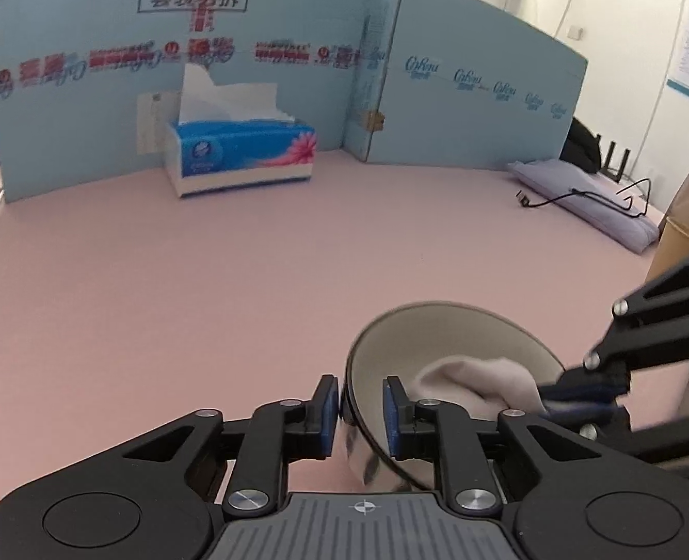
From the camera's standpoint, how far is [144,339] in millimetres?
207

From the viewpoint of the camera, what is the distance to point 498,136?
0.591m

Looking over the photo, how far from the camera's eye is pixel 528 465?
67 millimetres

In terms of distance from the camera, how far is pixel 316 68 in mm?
457

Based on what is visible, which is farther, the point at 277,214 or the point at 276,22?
the point at 276,22

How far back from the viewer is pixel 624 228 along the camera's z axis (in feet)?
1.586

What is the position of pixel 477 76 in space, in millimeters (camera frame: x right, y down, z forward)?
(196, -311, 501)

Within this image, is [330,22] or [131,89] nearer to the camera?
[131,89]

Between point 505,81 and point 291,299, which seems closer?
point 291,299

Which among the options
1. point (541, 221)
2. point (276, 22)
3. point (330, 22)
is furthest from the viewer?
point (541, 221)

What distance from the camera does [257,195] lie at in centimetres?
38.3

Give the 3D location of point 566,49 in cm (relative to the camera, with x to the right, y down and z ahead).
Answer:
(40.4, -43.7, 53.5)

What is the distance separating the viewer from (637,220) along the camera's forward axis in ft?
1.656

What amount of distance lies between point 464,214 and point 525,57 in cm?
34.3

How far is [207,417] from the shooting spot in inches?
3.69

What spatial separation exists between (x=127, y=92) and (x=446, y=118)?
17.16 inches

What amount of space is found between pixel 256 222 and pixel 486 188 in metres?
0.365

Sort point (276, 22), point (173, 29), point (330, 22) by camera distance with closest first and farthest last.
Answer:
point (173, 29) → point (276, 22) → point (330, 22)

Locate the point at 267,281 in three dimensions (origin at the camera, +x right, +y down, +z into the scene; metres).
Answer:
(-0.055, 0.001, 0.272)

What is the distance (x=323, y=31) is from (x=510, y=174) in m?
0.420

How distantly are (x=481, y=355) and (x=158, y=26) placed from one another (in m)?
0.440

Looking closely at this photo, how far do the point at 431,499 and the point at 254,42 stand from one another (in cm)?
48.2

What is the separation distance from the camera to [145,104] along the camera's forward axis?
363mm
